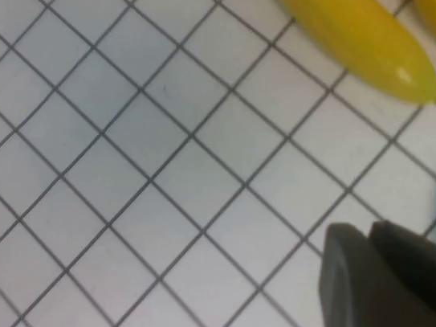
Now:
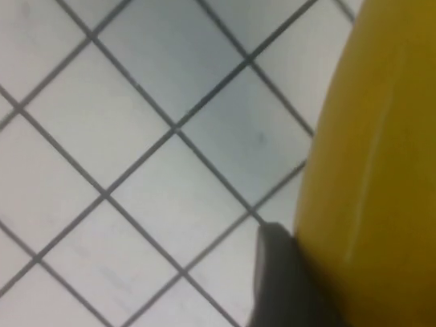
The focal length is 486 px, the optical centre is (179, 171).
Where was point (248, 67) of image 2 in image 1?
out of view
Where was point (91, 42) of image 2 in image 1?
out of view
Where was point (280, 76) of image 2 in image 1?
out of view
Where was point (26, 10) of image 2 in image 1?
out of view
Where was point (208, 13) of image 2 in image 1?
out of view
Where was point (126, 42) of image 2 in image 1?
out of view
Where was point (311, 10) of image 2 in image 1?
out of view
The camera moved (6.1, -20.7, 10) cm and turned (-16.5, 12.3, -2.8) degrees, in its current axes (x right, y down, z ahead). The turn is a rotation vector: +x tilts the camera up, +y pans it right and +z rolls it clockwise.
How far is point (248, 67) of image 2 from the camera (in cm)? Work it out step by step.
In image 1: out of view, so can't triangulate
Depth by eye ~ 24.4 cm
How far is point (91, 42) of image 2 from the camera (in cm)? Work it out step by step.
In image 1: out of view, so can't triangulate
Depth by eye ~ 23.8 cm
